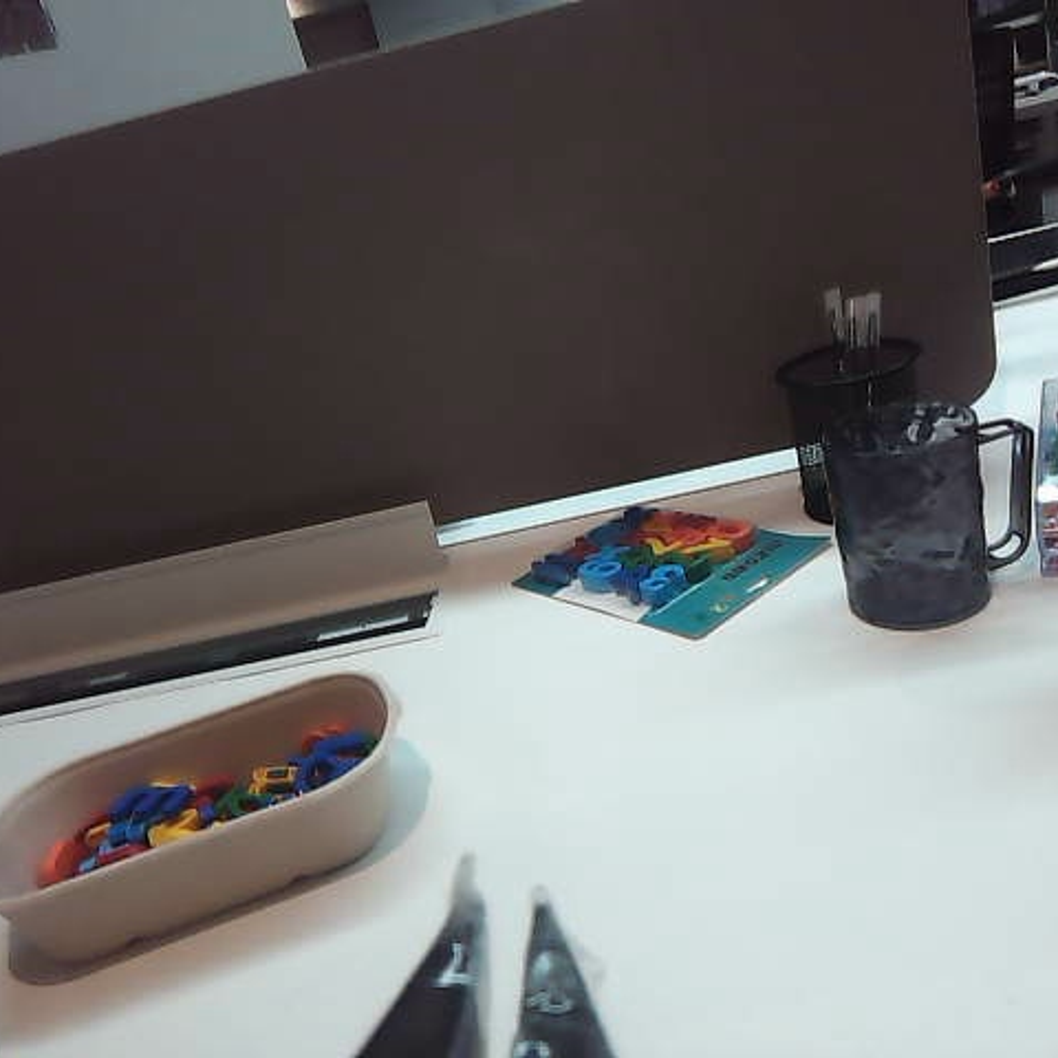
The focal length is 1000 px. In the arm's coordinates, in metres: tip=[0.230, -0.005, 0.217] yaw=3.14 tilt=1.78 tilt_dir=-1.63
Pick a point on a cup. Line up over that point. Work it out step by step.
Cup: at (900, 461)
Spot straight below the gripper: below the image
Error right in the image ≈ 0.129 m
Error up in the image ≈ 0.387 m
Image right, in the arm's axes = (cos(yaw), sin(yaw)) = (cos(3.14), sin(3.14)) = (-1.000, 0.002)
Image up, in the arm's axes = (-sin(yaw), cos(yaw)) = (-0.002, -1.000)
Move = error right * image right + error up * image up = 0.129 * (-1.000, 0.002) + 0.387 * (-0.002, -1.000) = (-0.130, -0.387) m
Goal = tip + move = (0.230, -0.005) + (-0.130, -0.387) = (0.100, -0.392) m
Length of the move = sqrt((-0.130)^2 + (-0.387)^2) = 0.408 m
Already lined up (within 0.02 m)? 0.408 >= 0.02, so no
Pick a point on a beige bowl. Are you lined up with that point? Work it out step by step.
Beige bowl: at (166, 887)
Spot straight below the gripper: below the image
Error right in the image ≈ -0.215 m
Error up in the image ≈ 0.260 m
Image right, in the arm's axes = (cos(yaw), sin(yaw)) = (cos(3.14), sin(3.14)) = (-1.000, 0.002)
Image up, in the arm's axes = (-sin(yaw), cos(yaw)) = (-0.002, -1.000)
Move = error right * image right + error up * image up = -0.215 * (-1.000, 0.002) + 0.260 * (-0.002, -1.000) = (0.214, -0.260) m
Goal = tip + move = (0.230, -0.005) + (0.214, -0.260) = (0.444, -0.265) m
Length of the move = sqrt(0.214^2 + (-0.260)^2) = 0.337 m
Lined up (within 0.02 m)? 0.337 >= 0.02, so no
